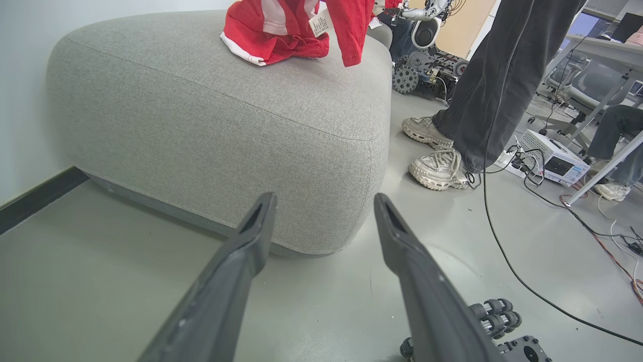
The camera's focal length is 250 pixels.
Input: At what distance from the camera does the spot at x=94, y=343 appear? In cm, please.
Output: 32.6
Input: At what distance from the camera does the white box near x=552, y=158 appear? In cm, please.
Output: 121.7
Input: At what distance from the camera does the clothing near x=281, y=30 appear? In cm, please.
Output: 38.0
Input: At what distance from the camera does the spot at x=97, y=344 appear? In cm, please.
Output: 32.7
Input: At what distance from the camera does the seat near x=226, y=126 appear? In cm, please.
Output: 31.8
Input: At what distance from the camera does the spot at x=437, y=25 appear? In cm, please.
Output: 159.6
